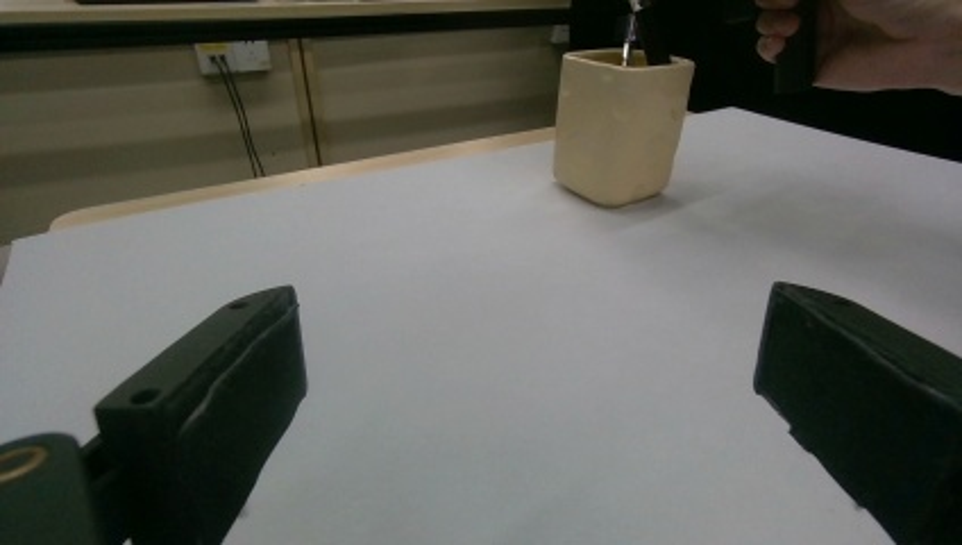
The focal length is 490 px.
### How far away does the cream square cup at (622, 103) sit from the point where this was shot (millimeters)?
351 mm

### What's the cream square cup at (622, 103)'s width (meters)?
0.096 m

